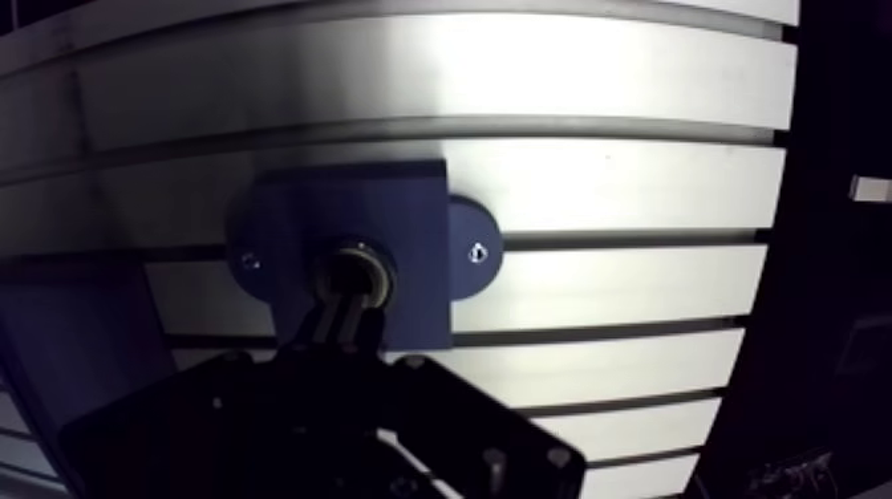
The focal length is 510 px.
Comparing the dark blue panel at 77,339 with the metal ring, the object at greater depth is the dark blue panel.
